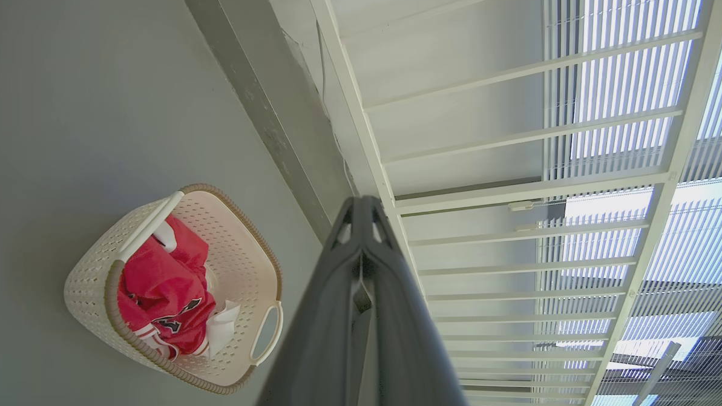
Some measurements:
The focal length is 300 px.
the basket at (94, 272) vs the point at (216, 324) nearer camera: basket at (94, 272)
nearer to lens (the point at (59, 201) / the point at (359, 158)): point at (59, 201)
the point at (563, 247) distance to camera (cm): 115.3
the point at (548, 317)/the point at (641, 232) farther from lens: point at (548, 317)
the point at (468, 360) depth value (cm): 162.9
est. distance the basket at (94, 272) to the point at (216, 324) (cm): 21.5
